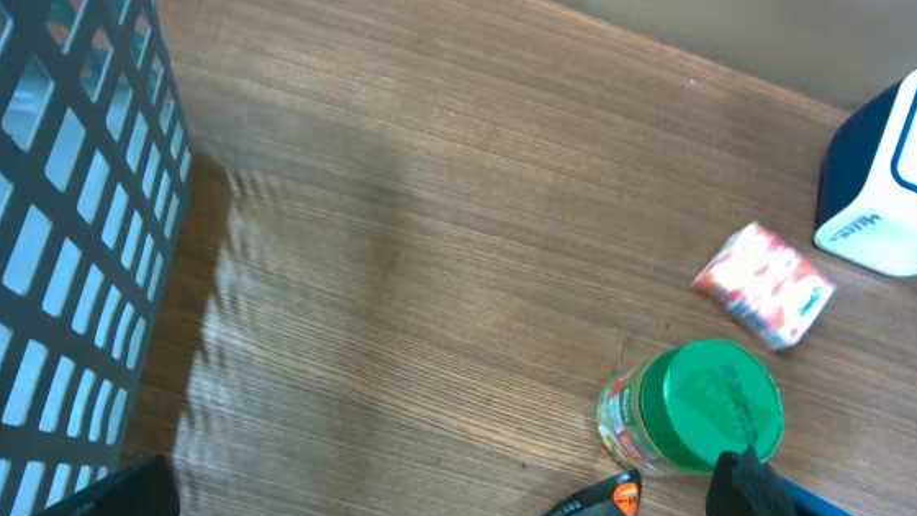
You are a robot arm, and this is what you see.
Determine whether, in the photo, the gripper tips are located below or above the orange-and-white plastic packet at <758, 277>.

The gripper tips appear below the orange-and-white plastic packet at <758, 277> in the photo.

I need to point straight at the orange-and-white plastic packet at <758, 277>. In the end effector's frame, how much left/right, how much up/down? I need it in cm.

To center the orange-and-white plastic packet at <758, 277> on the tool axis, the gripper moves 21.6 centimeters right and 7.7 centimeters down.

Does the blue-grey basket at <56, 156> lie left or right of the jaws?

The blue-grey basket at <56, 156> lies to the gripper's left.

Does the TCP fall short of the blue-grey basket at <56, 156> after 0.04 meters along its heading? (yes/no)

Yes.

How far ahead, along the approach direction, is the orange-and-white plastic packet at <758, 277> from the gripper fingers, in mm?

The approach depth from the fingertips to the orange-and-white plastic packet at <758, 277> is about 261 millimeters.

